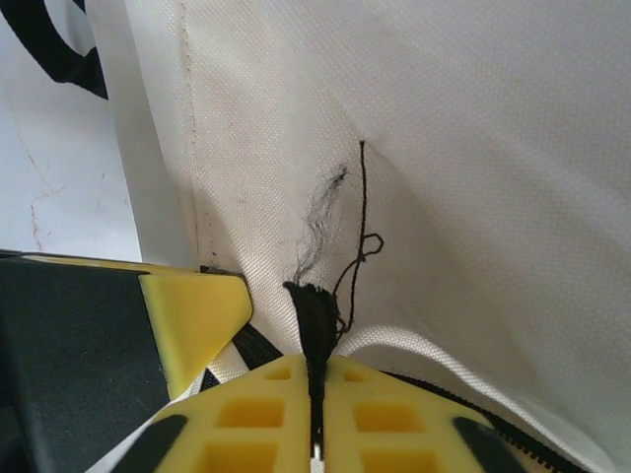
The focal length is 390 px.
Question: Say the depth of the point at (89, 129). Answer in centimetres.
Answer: 23.5 centimetres

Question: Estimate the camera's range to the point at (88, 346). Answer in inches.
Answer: 3.7 inches

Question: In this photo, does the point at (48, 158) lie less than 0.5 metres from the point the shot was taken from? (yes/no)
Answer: Yes

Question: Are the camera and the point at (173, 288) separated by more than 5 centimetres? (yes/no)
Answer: Yes

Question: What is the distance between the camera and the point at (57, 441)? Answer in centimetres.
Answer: 9.0 centimetres

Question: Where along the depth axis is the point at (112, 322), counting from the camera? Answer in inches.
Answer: 3.9 inches

